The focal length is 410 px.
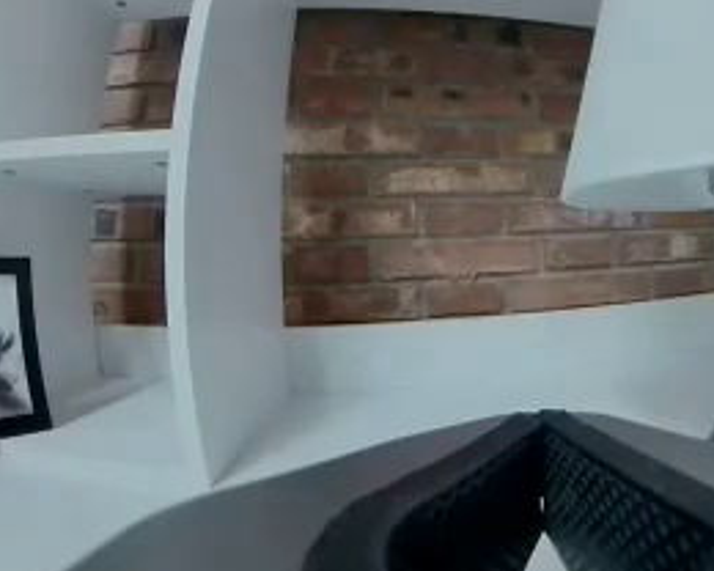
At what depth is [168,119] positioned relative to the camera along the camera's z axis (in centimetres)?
61.6

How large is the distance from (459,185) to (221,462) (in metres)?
0.434

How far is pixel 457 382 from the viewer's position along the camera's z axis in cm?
52.5

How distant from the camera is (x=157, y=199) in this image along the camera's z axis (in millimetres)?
623

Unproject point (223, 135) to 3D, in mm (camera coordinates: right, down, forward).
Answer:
(-115, -118, 346)

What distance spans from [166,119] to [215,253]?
389 mm

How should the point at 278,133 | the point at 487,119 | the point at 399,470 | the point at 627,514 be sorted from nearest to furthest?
the point at 627,514 < the point at 399,470 < the point at 278,133 < the point at 487,119

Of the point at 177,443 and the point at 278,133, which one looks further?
the point at 278,133

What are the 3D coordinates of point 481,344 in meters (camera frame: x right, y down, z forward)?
(0.153, 0.079, 0.517)

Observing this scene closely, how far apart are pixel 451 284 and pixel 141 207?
18.31 inches

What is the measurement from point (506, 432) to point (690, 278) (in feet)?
2.141

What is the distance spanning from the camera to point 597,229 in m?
0.541

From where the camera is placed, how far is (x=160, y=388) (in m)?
0.535

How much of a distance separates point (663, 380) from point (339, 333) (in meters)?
0.425

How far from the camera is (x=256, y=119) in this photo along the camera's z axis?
41.3 cm

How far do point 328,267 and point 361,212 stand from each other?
8.8 centimetres

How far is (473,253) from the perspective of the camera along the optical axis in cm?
56.9

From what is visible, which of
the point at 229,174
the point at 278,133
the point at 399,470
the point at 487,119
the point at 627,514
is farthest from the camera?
the point at 487,119

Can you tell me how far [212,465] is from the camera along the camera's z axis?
32.4 centimetres

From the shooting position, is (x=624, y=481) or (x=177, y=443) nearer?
(x=624, y=481)

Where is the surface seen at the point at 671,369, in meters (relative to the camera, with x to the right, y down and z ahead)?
(0.423, 0.141, 0.474)

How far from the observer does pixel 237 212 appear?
1.275 feet
